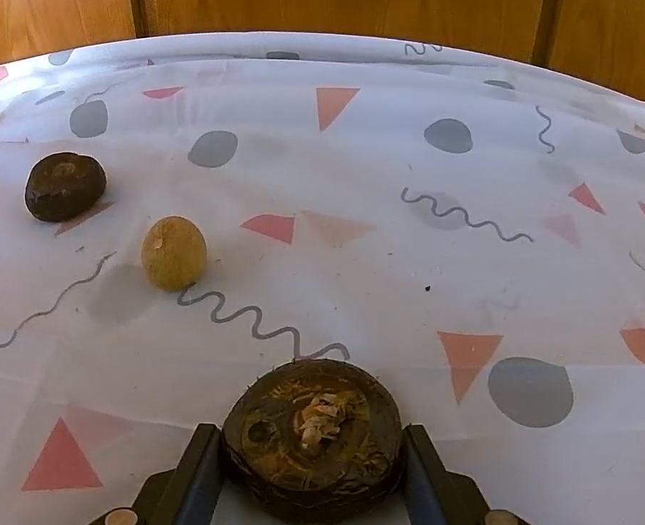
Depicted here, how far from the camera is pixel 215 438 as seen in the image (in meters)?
0.103

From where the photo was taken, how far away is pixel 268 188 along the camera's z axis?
21.4cm

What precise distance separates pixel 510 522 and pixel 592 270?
0.153m

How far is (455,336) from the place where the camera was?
0.149 m

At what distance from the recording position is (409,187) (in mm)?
220

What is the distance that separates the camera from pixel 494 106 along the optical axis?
249mm

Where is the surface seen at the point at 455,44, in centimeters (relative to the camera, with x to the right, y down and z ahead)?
(12.3, -20.5, 36.3)

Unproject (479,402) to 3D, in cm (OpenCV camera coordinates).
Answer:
(5.0, 4.3, 12.8)

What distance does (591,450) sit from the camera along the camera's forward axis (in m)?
0.114

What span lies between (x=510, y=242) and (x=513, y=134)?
98 millimetres

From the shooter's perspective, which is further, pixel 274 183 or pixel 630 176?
pixel 630 176

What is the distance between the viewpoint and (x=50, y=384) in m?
0.124

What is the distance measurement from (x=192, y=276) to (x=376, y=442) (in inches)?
3.70

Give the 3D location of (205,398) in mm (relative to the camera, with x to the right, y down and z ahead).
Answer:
(-36, 41, 127)

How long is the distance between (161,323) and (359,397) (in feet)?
0.263

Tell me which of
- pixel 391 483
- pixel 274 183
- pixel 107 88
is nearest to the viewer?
pixel 391 483

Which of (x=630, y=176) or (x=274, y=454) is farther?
(x=630, y=176)

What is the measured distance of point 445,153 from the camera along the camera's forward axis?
0.804 feet

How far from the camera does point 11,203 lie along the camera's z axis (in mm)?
206

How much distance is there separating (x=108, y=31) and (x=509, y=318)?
438mm

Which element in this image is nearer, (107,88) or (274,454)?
(274,454)

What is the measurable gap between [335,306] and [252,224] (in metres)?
0.060

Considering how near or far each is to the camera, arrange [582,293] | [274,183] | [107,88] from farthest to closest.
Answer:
[107,88] > [274,183] > [582,293]
